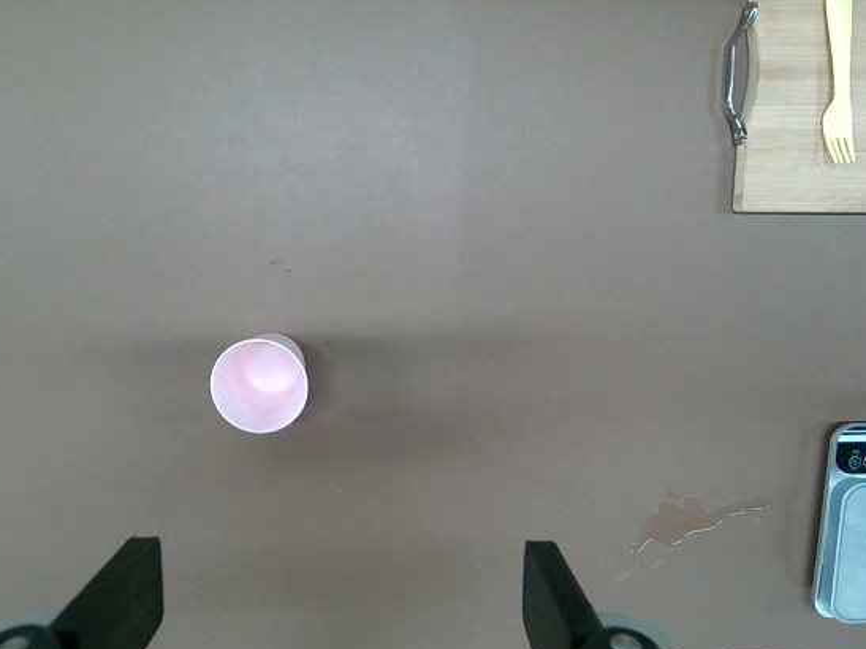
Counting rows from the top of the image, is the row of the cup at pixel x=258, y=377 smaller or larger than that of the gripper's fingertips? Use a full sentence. The row number is smaller for the cup at pixel x=258, y=377.
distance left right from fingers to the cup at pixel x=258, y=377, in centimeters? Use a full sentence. Compared with the fingertips, the cup at pixel x=258, y=377 sits off to the side by 10.5 centimeters left.
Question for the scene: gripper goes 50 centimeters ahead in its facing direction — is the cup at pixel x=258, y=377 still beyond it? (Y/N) N
